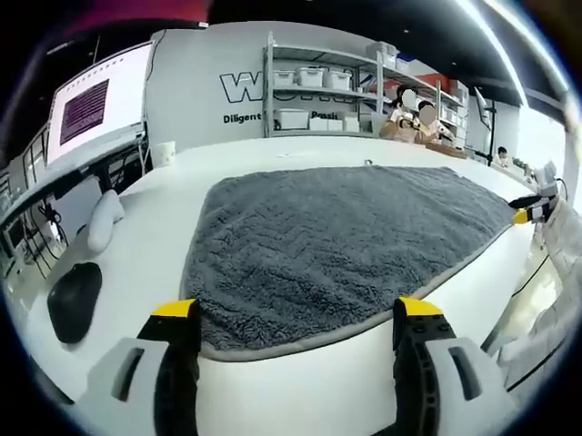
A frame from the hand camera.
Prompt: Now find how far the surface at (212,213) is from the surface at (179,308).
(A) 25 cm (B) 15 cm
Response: (B) 15 cm

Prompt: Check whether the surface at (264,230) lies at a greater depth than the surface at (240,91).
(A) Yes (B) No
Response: (B) No

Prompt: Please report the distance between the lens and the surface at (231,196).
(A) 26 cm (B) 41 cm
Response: (A) 26 cm

